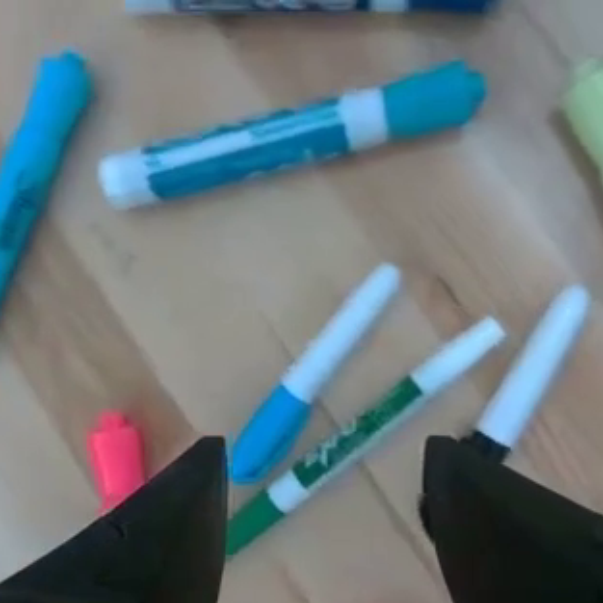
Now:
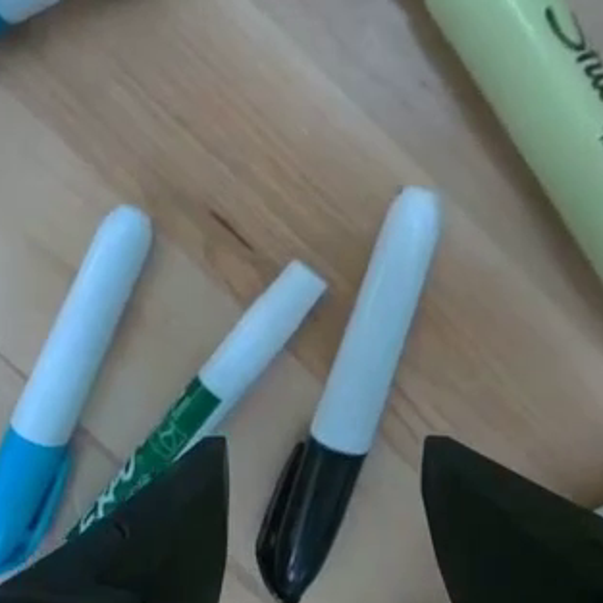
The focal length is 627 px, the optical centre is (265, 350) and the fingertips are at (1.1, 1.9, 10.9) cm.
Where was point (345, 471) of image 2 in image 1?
[495, 456]
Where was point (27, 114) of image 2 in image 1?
[339, 202]
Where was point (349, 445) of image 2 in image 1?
[503, 440]
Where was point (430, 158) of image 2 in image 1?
[586, 269]
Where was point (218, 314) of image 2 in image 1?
[425, 343]
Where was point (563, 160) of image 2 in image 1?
out of view
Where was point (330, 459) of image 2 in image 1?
[486, 447]
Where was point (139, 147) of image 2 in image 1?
[403, 232]
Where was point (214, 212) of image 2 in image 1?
[441, 279]
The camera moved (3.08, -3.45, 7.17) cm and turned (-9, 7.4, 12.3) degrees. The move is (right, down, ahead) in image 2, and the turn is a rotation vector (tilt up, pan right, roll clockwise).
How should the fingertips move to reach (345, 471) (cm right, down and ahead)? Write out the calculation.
In image 1: (495, 456)
Lens distortion: small
With the camera's turn undone = (495, 456) rotated by (9, -7.4, -12.3) degrees = (412, 315)
Disparity in y = 315 − 471 = -156 px
Pixels from centre = 315 − 350 = -35 px
Depth = (focal length × move down − pixels from centre × move ahead) / disparity = (627 × (-3.45) − (-35) × 7.17) / (-156) = (-2163.15 − (-250.95)) / (-156) = -1912.2 / (-156) = 12.3 cm
Right of the camera = (x − centre x) × depth / focal length = (345 − 265) × 12.3 / 627 = 1.6 cm
Down from the camera = (y − centre y) × depth / focal length = (471 − 350) × 12.3 / 627 = 2.4 cm
From the fingertips = (right, down, depth) − fingertips = (1.6, 2.4, 12.3) − (1.1, 1.9, 10.9) = (0.5, 0.5, 1.4) cm
Between the fingers? maybe
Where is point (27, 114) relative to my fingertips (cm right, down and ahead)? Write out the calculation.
In image 1: (339, 202)
Lens distortion: small
With the camera's turn undone = (339, 202) rotated by (9, -7.4, -12.3) degrees = (214, 90)
Disparity in x = 214 − 27 = 187 px
Pixels from centre = 214 − 265 = -51 px
Depth = (focal length × move right − pixels from centre × move ahead) / disparity = (627 × 3.08 − (-51) × 7.17) / 187 = (1931.16 − (-365.67)) / 187 = 2296.83 / 187 = 12.3 cm
Right of the camera = (x − centre x) × depth / focal length = (27 − 265) × 12.3 / 627 = -4.7 cm
Down from the camera = (y − centre y) × depth / focal length = (114 − 350) × 12.3 / 627 = -4.6 cm
From the fingertips = (right, down, depth) − fingertips = (-4.7, -4.6, 12.3) − (1.1, 1.9, 10.9) = (-5.8, -6.5, 1.4) cm
Between the fingers? no
